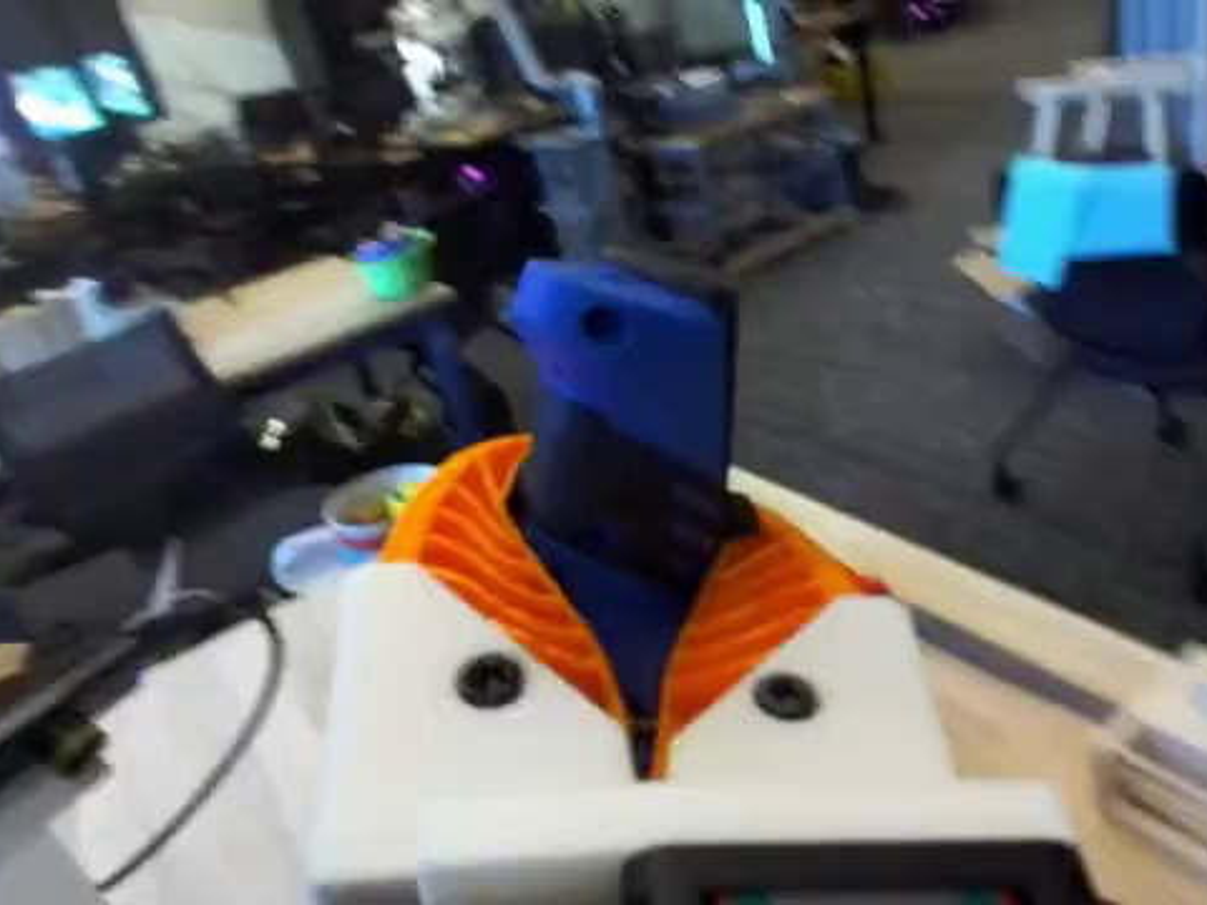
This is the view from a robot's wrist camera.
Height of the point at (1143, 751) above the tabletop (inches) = 1.5
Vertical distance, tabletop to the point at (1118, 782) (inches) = 0.7
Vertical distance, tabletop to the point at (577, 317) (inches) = 17.2
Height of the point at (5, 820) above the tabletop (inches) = 10.8
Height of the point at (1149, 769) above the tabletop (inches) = 1.3
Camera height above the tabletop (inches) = 18.5
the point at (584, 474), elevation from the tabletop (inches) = 16.4
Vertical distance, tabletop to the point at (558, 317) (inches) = 17.2
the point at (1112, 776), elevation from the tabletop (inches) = 0.9
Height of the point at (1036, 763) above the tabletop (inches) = 0.0
